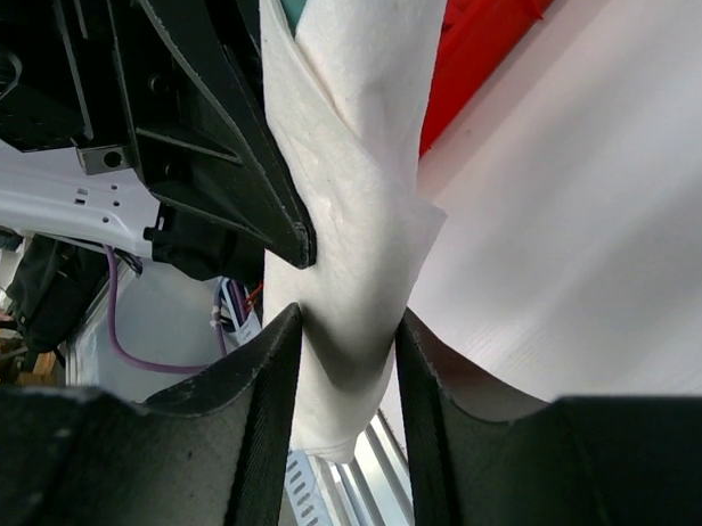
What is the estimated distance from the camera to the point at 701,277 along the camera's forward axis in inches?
10.25

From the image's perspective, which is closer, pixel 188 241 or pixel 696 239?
pixel 696 239

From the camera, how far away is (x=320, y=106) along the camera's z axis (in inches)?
3.82

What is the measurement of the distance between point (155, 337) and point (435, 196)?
501 millimetres

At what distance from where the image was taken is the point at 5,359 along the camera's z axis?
10.847ft

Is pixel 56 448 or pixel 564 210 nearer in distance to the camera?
pixel 56 448

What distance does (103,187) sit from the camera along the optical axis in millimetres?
414

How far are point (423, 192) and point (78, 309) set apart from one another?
2.592ft

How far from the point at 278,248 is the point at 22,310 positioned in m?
0.961

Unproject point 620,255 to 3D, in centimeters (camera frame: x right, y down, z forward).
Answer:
(18.0, -0.5, 29.3)

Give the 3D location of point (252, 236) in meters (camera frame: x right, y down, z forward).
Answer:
(-0.031, -0.008, 0.139)

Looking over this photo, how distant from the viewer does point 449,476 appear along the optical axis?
0.067 meters

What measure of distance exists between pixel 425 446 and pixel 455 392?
1.7 centimetres

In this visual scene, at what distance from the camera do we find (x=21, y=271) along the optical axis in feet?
2.854

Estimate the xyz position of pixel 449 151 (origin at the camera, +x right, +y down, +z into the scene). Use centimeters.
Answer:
(9.2, -10.4, 41.6)

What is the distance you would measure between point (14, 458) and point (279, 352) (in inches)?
3.00

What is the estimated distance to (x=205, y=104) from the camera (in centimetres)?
13.8

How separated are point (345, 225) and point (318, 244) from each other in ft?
0.049

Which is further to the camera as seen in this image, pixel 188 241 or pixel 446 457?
pixel 188 241

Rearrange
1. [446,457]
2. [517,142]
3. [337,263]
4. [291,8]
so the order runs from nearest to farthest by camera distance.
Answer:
[446,457]
[291,8]
[337,263]
[517,142]

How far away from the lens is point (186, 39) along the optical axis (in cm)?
12.3

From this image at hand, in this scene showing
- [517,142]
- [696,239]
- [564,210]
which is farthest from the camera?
[517,142]

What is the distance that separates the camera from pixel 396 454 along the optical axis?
36.1 cm
